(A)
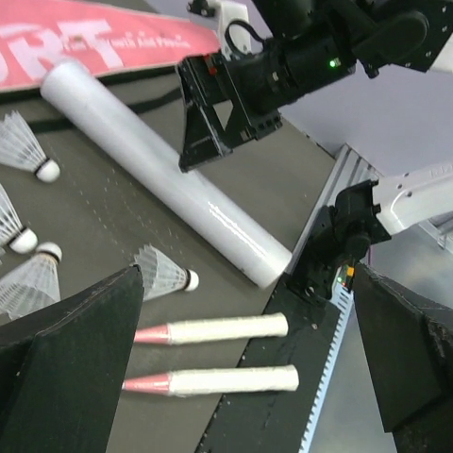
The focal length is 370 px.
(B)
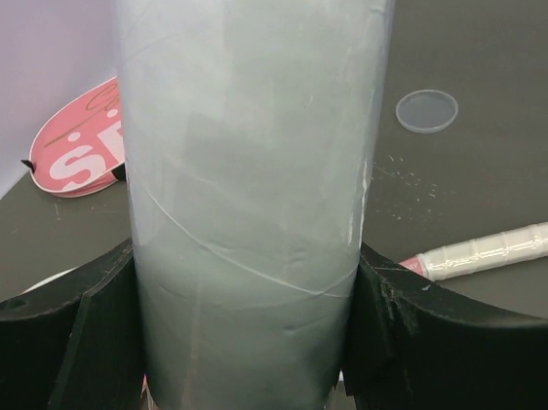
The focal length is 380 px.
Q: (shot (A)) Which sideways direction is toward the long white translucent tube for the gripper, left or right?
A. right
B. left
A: B
